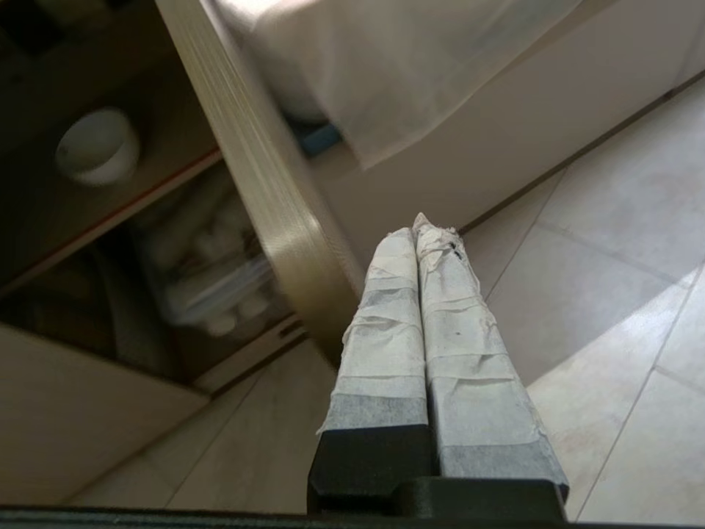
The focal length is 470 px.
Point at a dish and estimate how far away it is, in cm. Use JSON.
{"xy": [98, 147], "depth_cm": 69.9}
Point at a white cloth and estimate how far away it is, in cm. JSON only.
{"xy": [404, 66], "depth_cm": 65.5}
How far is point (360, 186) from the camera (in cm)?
74.1
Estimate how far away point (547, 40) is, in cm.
73.4
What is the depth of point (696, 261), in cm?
95.8
